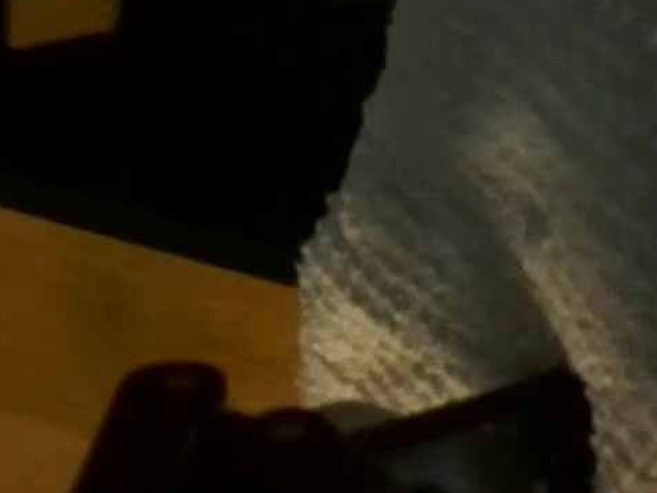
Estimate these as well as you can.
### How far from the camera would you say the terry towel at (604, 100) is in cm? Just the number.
12.8

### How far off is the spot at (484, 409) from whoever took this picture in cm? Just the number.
12.6

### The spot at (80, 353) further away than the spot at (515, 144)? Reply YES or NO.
YES.

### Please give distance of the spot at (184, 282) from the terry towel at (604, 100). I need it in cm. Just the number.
33.3

